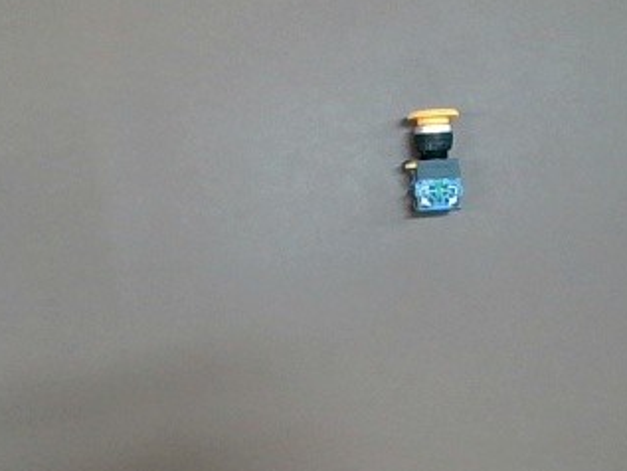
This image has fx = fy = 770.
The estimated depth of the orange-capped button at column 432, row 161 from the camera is 59.0 centimeters.
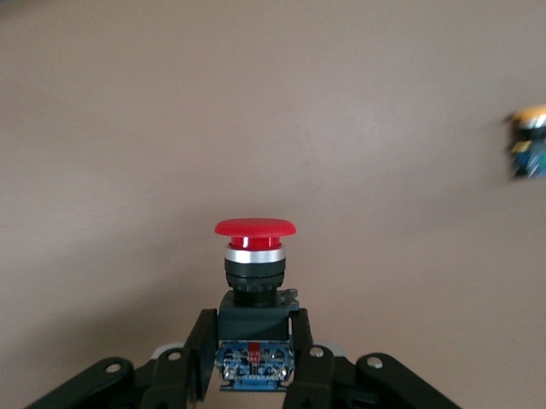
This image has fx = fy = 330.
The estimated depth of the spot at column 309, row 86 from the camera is 39.3 centimeters.
